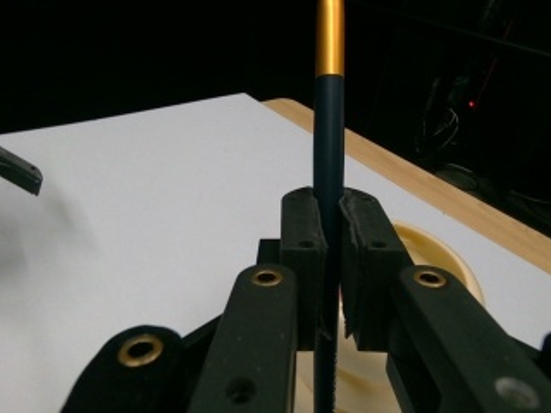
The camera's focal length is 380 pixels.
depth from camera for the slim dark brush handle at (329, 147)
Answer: about 9.8 centimeters
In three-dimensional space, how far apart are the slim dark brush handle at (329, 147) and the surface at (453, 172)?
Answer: about 191.6 centimeters
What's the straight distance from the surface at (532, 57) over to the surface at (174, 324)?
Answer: about 103.4 centimeters
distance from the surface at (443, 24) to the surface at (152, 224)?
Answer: about 106.0 centimeters
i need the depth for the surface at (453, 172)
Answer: about 180.1 centimeters
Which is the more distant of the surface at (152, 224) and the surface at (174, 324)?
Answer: the surface at (152, 224)
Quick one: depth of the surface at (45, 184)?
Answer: about 39.6 centimeters
